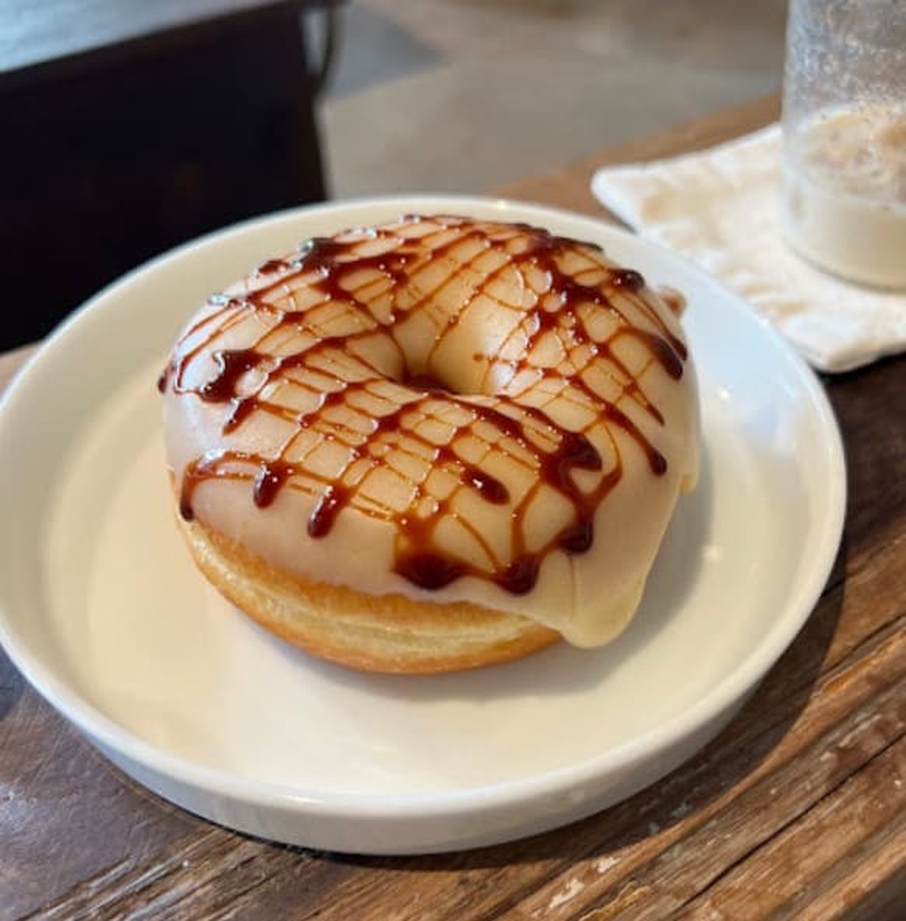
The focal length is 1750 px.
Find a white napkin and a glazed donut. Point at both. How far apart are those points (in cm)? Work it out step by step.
White napkin: pixel (754, 246), depth: about 42.5 cm
Glazed donut: pixel (434, 440), depth: about 30.3 cm
Difference across the image: about 9.0 cm
Depth difference = 42.5 - 30.3 = 12.2 cm
Distance = sqrt(difference across the image^2 + depth difference^2) = sqrt(9.0^2 + 12.2^2) = 15.2 cm
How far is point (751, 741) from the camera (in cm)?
31.0
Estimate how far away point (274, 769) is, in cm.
30.3
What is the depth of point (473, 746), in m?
0.306
